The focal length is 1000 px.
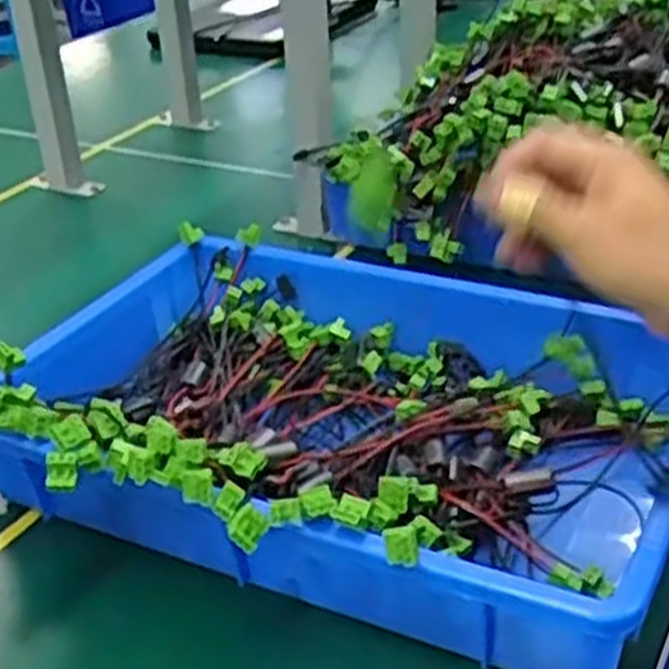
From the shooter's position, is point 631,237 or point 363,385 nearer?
point 631,237

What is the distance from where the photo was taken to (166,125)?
1293 millimetres

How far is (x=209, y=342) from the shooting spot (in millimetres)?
754

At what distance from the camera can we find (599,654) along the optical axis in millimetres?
458

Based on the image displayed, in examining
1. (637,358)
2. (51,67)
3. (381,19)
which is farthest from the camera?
(381,19)

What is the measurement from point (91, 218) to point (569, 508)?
2.295 ft

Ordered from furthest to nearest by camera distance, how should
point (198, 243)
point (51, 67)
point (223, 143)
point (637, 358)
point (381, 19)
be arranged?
1. point (381, 19)
2. point (223, 143)
3. point (51, 67)
4. point (198, 243)
5. point (637, 358)

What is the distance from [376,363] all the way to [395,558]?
26.9 centimetres

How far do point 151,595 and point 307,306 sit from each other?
11.50 inches

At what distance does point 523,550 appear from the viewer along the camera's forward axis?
0.56 metres

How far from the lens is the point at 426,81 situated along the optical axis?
1.04m

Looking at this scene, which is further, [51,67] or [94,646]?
[51,67]

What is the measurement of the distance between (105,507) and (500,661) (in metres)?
0.25

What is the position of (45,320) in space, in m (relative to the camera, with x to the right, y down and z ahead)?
(-0.309, -0.014, 1.080)

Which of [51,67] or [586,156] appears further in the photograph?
[51,67]

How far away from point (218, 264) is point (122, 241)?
1.186 feet

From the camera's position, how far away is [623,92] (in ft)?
2.71

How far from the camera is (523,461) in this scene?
25.20 inches

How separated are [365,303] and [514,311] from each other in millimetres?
119

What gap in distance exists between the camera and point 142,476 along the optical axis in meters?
0.53

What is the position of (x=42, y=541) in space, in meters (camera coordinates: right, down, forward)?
(-0.183, 0.130, 0.622)

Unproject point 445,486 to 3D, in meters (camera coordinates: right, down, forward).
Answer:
(0.065, 0.090, 0.585)

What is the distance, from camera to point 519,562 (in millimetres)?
551
